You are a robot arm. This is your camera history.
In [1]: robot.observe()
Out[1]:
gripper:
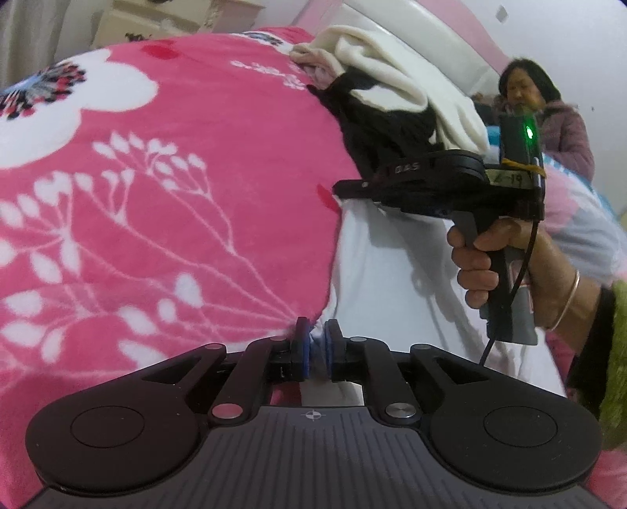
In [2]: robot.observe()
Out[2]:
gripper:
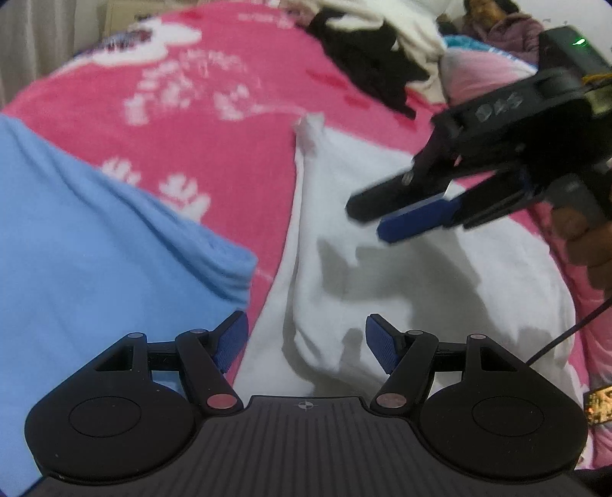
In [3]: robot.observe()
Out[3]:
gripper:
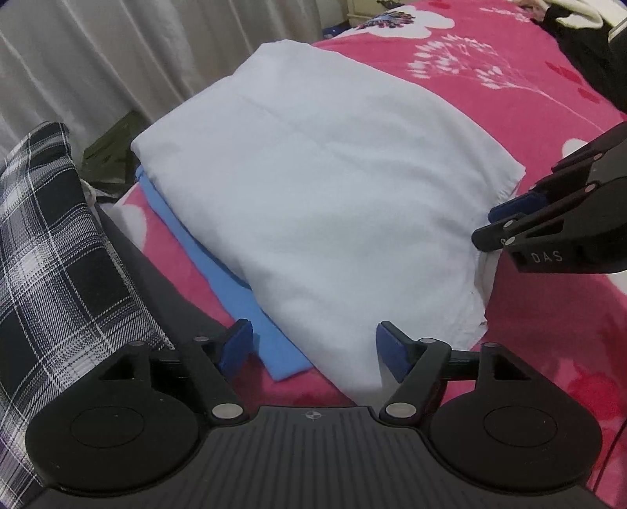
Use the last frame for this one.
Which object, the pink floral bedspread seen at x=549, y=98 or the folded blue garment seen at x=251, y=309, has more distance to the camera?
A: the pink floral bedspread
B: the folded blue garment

A

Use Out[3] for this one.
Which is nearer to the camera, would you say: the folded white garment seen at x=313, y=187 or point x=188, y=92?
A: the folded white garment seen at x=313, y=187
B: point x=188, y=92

A

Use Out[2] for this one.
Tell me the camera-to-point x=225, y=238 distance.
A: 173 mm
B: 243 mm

A

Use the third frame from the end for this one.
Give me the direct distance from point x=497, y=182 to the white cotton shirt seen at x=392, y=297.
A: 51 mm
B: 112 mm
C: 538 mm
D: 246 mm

B

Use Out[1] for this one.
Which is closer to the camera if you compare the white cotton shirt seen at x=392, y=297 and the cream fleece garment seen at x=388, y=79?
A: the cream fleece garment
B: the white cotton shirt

B

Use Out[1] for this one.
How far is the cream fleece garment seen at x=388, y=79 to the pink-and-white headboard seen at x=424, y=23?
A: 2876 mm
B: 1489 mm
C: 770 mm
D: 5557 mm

C

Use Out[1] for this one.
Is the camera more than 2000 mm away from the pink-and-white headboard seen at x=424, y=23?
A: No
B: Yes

A

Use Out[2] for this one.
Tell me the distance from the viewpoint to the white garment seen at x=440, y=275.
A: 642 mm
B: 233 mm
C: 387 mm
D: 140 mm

B

